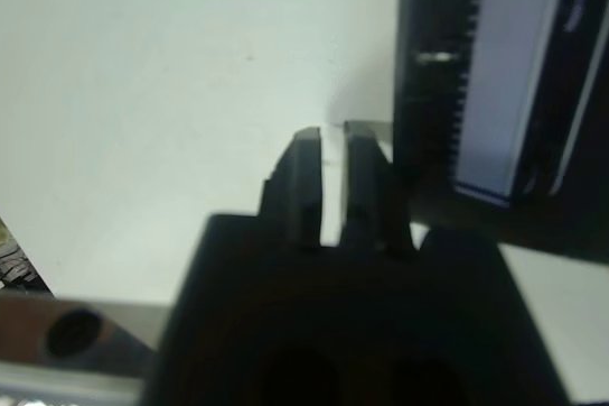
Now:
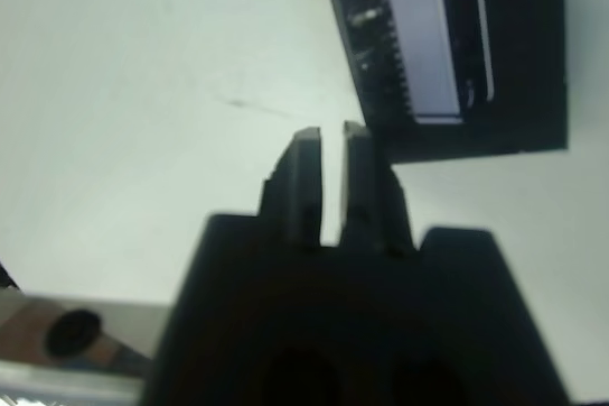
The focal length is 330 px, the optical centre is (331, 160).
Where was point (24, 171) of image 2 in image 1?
[79, 211]
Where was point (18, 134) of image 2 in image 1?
[76, 176]
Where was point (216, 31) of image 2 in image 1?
[316, 88]
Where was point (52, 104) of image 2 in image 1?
[115, 151]
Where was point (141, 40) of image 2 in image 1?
[223, 94]
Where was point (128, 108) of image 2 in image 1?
[199, 161]
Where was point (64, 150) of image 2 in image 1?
[124, 197]
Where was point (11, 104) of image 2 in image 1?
[71, 147]
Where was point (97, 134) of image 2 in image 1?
[162, 184]
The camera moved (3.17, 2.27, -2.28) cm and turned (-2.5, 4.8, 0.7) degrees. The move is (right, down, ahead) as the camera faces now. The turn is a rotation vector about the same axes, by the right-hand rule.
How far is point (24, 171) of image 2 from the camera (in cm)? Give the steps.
Same point in image 1: (79, 211)
Lens distortion: small
Without the rotation = (79, 211) rotated by (2.5, -4.8, -0.7) degrees = (35, 203)
Parallax in y = 203 - 171 = 32 px
Pixels from centre = 203 - 160 = 43 px
Depth = (focal length * move down - pixels from centre * move ahead) / parallax = (330 * 2.27 - 43 * (-2.28)) / 32 = (749.1 - (-98.04)) / 32 = 847.14 / 32 = 26.5 cm
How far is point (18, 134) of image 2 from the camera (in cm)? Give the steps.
Same point in image 1: (76, 176)
Lens distortion: small
Without the rotation = (76, 176) rotated by (2.5, -4.8, -0.7) degrees = (29, 166)
Parallax in y = 166 - 134 = 32 px
Pixels from centre = 166 - 160 = 6 px
Depth = (focal length * move down - pixels from centre * move ahead) / parallax = (330 * 2.27 - 6 * (-2.28)) / 32 = (749.1 - (-13.68)) / 32 = 762.78 / 32 = 23.8 cm
